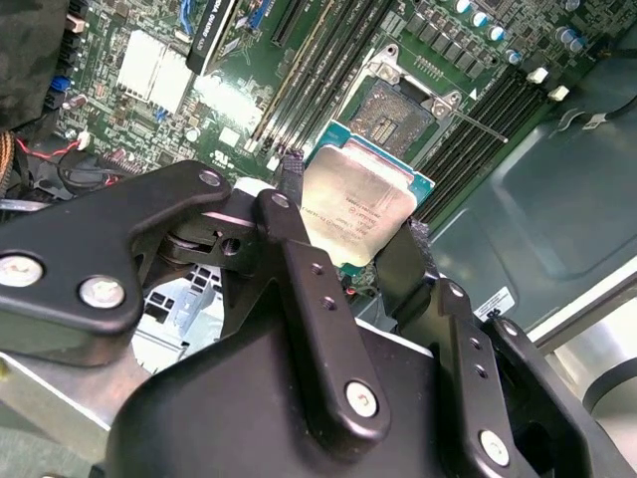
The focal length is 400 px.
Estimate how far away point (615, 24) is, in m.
0.246
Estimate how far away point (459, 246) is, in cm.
30.1
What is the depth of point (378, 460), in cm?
6.2
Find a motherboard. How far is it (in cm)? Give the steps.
Location: (231, 85)
Edge pixels: (62, 111), (548, 111)
Span in pixels = 548 − 62 = 486 px
True span ≈ 35.9 cm
Distance from the camera = focal length × true span ÷ span in pixels = 400 × 35.9 ÷ 486 = 29.5 cm
